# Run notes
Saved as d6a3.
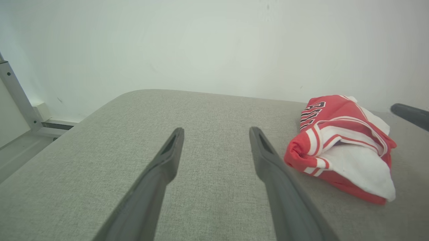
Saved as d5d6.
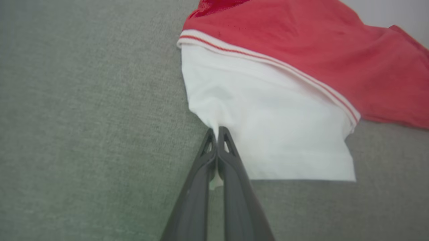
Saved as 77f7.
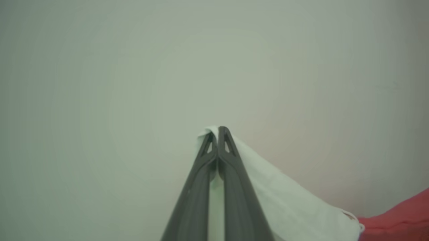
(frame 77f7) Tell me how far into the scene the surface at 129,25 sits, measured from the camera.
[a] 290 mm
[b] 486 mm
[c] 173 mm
[a]
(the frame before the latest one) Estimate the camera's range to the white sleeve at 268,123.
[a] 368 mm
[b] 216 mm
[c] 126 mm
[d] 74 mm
[c]
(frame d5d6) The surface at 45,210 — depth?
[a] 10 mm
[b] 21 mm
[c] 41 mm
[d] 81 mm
[d]
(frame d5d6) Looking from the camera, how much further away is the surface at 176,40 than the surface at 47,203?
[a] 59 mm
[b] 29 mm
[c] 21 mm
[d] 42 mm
[a]
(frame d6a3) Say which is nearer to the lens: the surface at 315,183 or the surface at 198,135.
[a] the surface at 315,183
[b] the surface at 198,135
[a]
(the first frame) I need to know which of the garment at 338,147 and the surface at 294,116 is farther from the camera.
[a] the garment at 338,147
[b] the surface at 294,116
[b]
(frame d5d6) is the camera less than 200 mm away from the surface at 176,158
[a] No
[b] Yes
[b]
